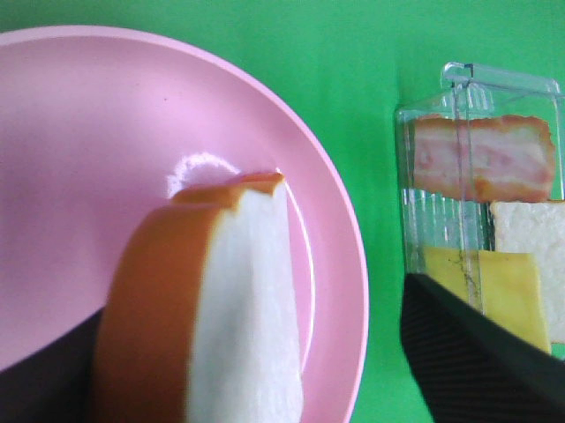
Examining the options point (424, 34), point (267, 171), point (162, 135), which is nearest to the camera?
point (162, 135)

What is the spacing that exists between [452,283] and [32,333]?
0.683 ft

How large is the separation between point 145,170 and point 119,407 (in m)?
0.12

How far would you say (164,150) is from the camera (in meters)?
0.18

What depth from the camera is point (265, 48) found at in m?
0.22

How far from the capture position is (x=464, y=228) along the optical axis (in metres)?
0.24

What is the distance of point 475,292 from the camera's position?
0.24m

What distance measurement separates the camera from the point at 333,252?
21.3cm

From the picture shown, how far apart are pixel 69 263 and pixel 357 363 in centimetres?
13.4

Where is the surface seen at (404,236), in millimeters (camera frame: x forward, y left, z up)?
(277, -78, -28)

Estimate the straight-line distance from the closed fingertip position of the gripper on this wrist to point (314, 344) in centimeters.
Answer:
10.4

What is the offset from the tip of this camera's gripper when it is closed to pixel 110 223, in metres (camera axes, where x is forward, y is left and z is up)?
(0.047, 0.065, 0.020)

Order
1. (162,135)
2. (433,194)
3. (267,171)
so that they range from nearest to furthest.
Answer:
1. (162,135)
2. (267,171)
3. (433,194)

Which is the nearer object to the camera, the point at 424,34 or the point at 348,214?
the point at 348,214

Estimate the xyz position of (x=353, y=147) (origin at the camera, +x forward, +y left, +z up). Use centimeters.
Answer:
(25.4, -4.2, 2.6)

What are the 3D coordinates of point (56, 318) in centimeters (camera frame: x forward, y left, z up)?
(15.6, 8.0, -4.5)

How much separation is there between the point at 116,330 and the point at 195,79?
0.388ft

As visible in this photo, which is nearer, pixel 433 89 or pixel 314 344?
pixel 314 344

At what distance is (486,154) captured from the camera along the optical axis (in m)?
0.23

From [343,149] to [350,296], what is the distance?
8.4cm

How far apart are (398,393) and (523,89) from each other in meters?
0.21

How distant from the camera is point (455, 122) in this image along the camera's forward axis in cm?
24.0

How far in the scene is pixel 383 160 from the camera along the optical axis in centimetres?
27.0

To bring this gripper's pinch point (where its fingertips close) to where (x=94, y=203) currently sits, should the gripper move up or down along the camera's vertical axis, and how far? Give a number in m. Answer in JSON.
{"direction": "up", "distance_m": 0.028}

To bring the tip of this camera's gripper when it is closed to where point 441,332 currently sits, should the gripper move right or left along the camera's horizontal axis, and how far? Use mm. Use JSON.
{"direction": "right", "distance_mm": 35}

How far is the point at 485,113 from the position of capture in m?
0.32

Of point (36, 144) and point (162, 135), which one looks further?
point (162, 135)
